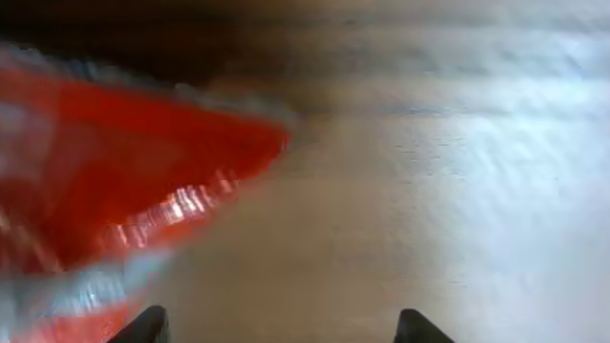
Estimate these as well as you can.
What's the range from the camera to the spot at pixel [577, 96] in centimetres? 9.8cm
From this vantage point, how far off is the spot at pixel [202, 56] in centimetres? 9.1cm
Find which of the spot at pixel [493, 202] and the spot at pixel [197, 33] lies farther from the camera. the spot at pixel [493, 202]
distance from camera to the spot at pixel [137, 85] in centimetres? 9.5cm
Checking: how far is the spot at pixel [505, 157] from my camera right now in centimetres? 11.0cm
